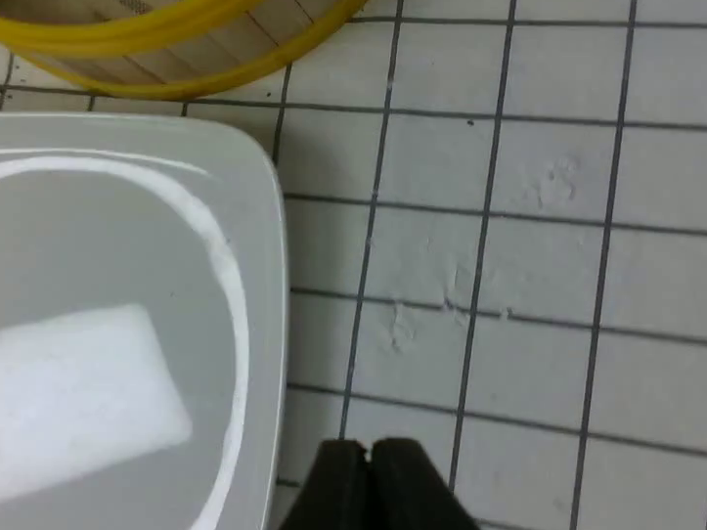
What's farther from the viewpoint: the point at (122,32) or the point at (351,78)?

The point at (351,78).

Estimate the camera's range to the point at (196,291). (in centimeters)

39.5 cm.

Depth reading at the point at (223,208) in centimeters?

39.5 cm.

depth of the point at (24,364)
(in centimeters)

40.5 cm.

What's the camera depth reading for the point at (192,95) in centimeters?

40.8 cm.

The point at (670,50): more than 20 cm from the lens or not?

Yep.

